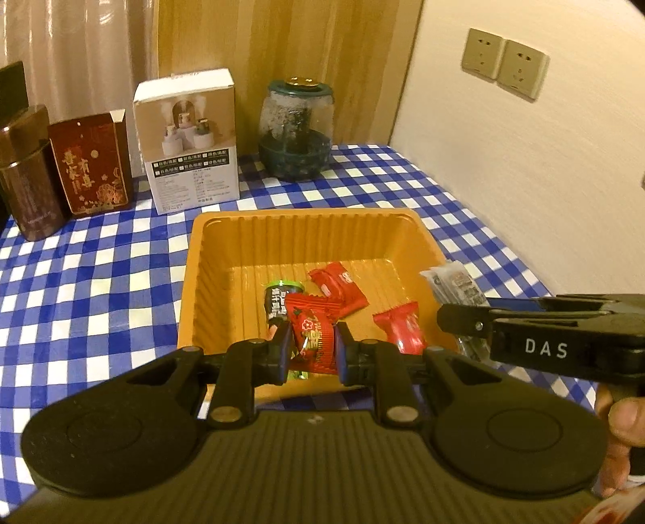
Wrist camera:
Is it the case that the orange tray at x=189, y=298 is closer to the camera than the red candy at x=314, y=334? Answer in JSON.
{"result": false}
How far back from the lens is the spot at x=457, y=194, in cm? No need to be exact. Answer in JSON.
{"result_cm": 54}
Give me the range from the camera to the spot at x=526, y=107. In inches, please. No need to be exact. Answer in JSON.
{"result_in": 14}
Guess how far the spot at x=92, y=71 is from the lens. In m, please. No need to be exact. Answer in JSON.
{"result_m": 0.82}
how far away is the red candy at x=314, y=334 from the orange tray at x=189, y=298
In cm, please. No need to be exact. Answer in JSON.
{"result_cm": 14}
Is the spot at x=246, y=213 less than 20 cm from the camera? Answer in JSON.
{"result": false}
